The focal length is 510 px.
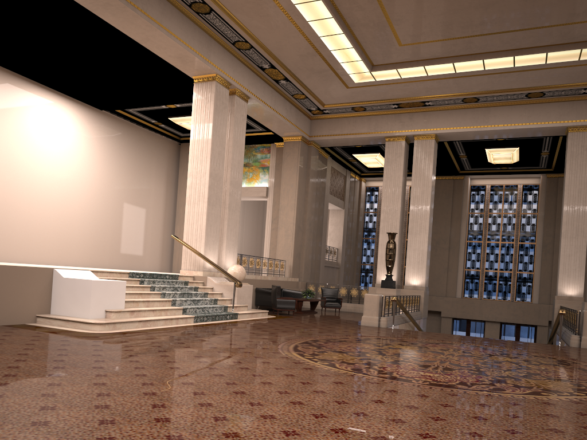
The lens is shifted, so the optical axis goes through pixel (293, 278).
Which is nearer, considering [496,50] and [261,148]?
[496,50]

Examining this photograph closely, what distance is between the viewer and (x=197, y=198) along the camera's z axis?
13.6m

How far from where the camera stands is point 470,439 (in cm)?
362

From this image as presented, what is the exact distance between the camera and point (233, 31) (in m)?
12.8

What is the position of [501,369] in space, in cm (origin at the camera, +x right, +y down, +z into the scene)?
(290, 128, 704)

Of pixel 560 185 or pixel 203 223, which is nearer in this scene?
pixel 203 223

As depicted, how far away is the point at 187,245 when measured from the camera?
12872mm

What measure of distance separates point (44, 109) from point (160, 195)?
18.9 feet

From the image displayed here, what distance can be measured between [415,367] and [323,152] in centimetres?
1523

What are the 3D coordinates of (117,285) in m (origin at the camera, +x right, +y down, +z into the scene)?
(-3.17, 0.14, 9.09)

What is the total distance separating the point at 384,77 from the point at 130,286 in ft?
32.7

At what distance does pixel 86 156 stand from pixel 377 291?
34.8ft

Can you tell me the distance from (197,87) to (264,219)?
14826 millimetres

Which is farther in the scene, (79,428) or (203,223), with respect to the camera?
(203,223)

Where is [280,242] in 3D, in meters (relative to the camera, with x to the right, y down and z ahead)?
(-0.48, -1.32, 18.90)

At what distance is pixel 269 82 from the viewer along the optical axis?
15.9 m

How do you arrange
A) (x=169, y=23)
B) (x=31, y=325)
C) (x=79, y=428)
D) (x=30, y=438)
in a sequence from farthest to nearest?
(x=169, y=23) > (x=31, y=325) > (x=79, y=428) > (x=30, y=438)

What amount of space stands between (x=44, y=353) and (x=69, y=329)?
2443 millimetres

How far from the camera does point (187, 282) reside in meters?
12.7

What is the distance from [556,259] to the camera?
2171cm

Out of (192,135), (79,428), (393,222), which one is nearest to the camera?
(79,428)

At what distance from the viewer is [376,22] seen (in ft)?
40.4

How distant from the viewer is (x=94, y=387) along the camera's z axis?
4399mm
